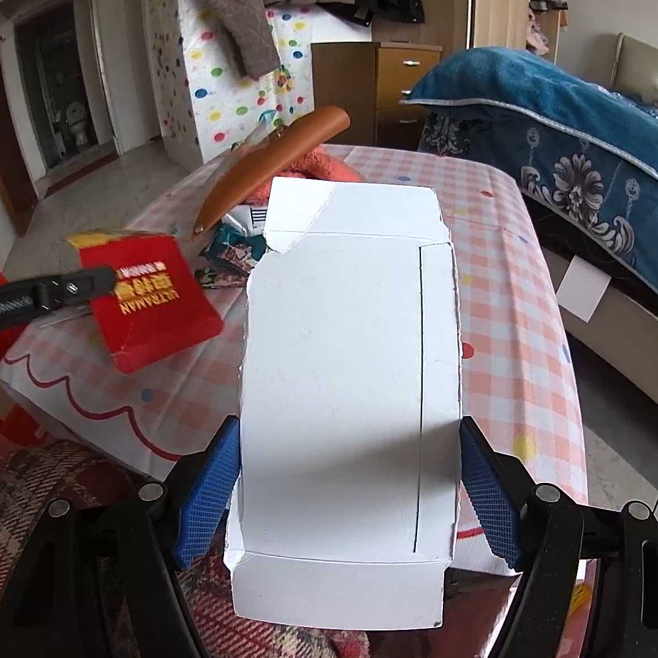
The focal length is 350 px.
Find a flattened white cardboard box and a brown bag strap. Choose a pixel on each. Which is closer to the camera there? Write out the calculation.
Flattened white cardboard box: pixel (345, 380), depth ≈ 11.1 cm
Brown bag strap: pixel (266, 160), depth ≈ 22.0 cm
Compare the depths: 11.1 < 22.0
Closer: flattened white cardboard box
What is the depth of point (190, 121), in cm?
117.8
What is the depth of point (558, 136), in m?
0.39
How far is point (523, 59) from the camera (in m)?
0.36
